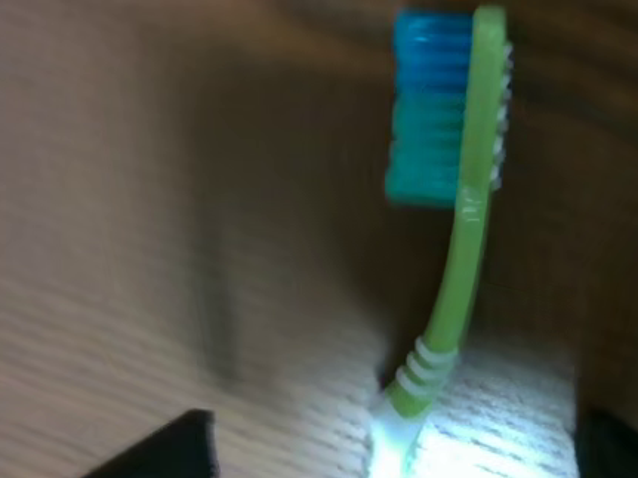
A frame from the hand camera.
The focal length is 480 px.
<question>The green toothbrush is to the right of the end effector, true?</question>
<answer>yes</answer>
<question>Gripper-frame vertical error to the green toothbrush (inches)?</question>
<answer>2.7 in up</answer>
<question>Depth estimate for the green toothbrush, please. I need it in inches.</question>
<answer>3.0 in</answer>
